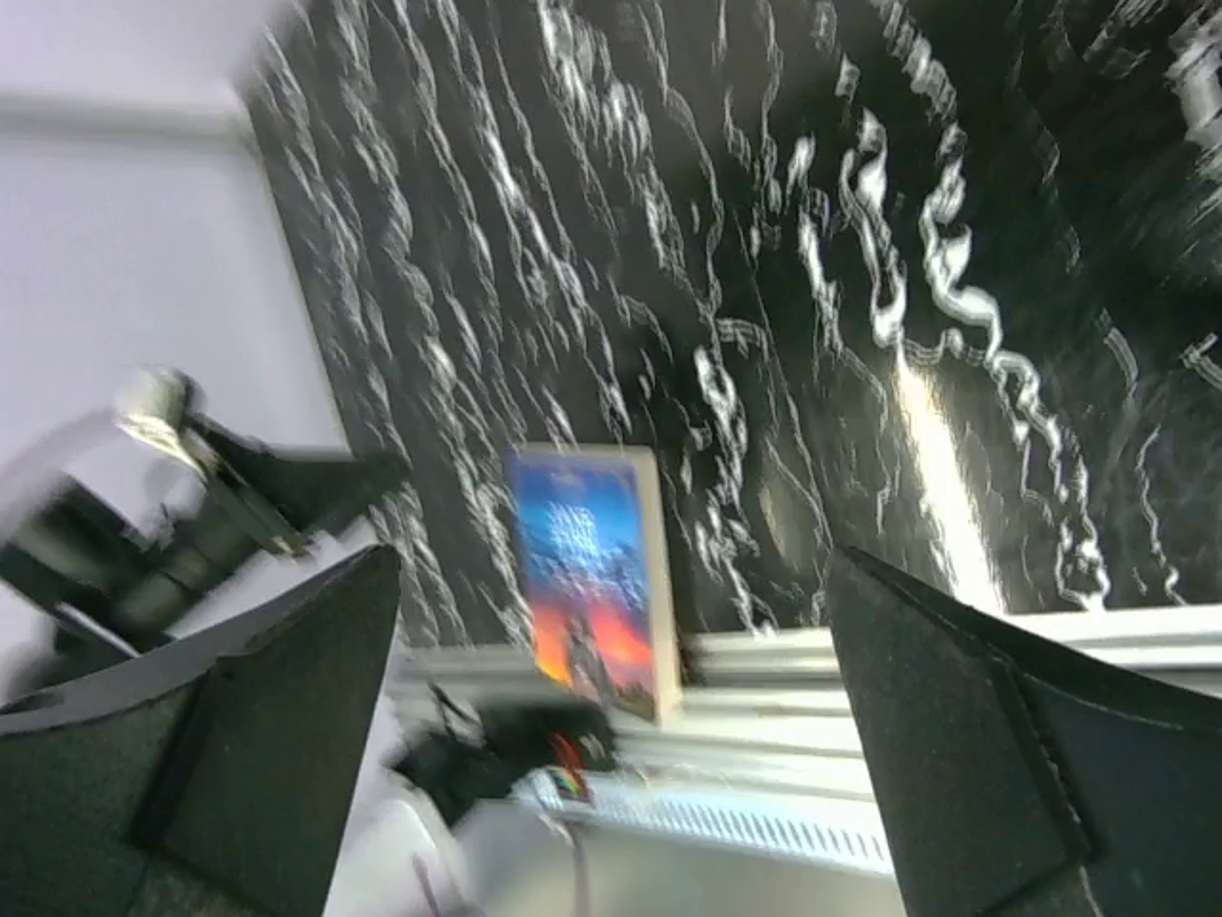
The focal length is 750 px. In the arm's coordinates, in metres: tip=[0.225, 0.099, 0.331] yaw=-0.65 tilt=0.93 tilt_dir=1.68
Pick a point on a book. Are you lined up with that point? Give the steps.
Book: at (587, 501)
Spot straight below the gripper: (1044, 390)
Error right in the image ≈ -0.303 m
Error up in the image ≈ -0.112 m
Image right, in the arm's axes = (cos(yaw), sin(yaw)) = (cos(-0.65), sin(-0.65)) = (0.796, -0.605)
Image up, in the arm's axes = (-sin(yaw), cos(yaw)) = (0.605, 0.796)
Move = error right · image right + error up · image up = -0.303 · (0.796, -0.605) + (-0.112) · (0.605, 0.796) = (-0.309, 0.094) m
New position = tip + move = (0.225, 0.099) + (-0.309, 0.094) = (-0.084, 0.193) m
Length of the move = √((-0.309)² + 0.094²) = 0.323 m
Lined up (within 0.02 m)? 0.323 ≥ 0.02, so no
